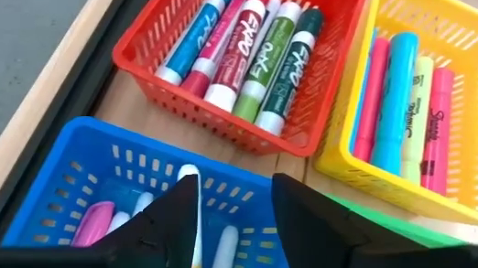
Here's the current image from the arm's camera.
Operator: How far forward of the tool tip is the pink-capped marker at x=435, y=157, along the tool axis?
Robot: 92mm
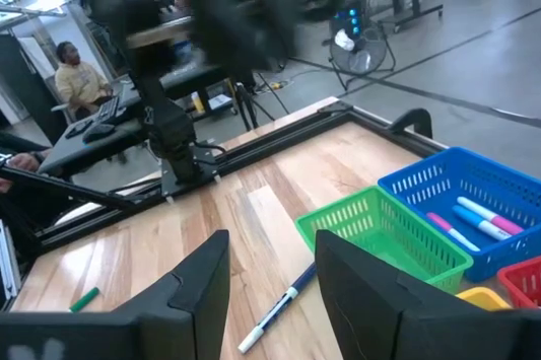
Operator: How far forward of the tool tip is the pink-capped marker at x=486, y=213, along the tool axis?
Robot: 232mm
